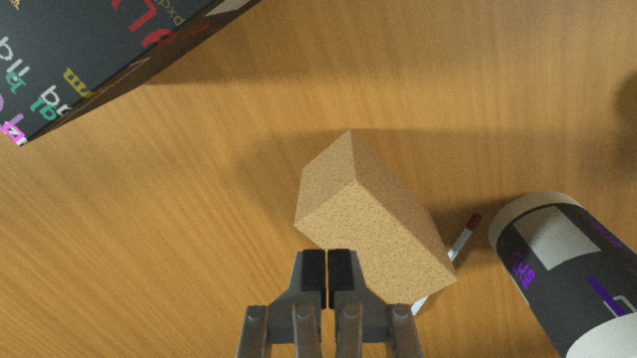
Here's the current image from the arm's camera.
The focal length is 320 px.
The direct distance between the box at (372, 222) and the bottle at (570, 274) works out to 12.0 centimetres.
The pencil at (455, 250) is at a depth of 26.1 centimetres.
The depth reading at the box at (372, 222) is 17.1 centimetres.
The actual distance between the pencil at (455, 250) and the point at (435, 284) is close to 7.8 centimetres.
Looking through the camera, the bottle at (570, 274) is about 18.1 centimetres away.
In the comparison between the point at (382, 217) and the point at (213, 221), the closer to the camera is the point at (382, 217).
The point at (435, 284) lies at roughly 19.4 centimetres from the camera.
